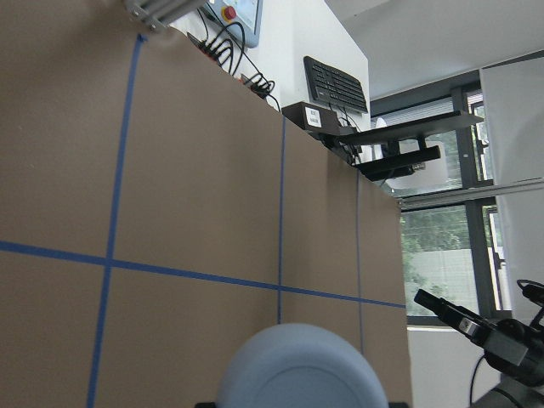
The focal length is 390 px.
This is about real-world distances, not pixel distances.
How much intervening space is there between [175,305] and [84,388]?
0.543ft

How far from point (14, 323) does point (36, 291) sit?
0.123ft

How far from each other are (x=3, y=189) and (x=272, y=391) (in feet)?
1.37

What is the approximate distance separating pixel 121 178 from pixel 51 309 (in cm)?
19.3

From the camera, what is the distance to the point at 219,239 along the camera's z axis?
2.261 feet

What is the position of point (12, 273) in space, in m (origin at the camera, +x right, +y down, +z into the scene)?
(-0.276, 0.072, 0.418)

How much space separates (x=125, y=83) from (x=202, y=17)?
0.39 m

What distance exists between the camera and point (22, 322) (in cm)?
41.6

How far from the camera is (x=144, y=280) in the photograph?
55.7 cm

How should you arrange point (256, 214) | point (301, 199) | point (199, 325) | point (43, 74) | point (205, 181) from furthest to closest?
point (301, 199)
point (256, 214)
point (205, 181)
point (199, 325)
point (43, 74)

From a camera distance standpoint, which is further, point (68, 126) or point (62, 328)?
point (68, 126)

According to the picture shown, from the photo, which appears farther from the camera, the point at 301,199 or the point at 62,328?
the point at 301,199

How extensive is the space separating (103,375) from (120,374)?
0.080ft

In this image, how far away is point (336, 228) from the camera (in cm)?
102.3

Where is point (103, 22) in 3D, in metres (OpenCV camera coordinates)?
(-0.240, -0.261, 0.560)

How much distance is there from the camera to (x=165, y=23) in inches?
23.62

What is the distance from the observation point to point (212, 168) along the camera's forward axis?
702 mm

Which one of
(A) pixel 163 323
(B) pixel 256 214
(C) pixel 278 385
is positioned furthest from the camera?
(B) pixel 256 214

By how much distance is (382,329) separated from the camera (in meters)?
1.12

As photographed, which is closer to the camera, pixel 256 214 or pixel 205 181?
pixel 205 181

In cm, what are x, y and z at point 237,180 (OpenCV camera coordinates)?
(-6.5, -4.8, 74.9)

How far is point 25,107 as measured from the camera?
465mm

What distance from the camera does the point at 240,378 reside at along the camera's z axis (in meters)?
0.15
